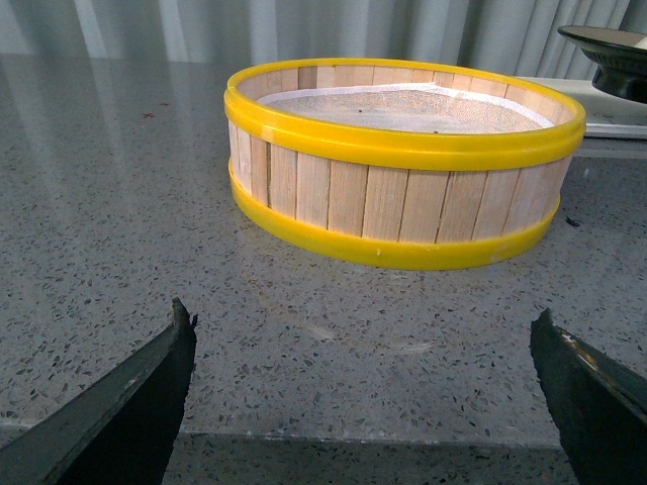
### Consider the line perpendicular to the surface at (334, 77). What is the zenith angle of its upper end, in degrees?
86 degrees.

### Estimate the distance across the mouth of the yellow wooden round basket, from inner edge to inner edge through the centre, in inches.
8.5 in.

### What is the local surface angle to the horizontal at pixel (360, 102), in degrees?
29 degrees.

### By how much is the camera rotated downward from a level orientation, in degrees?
32 degrees.

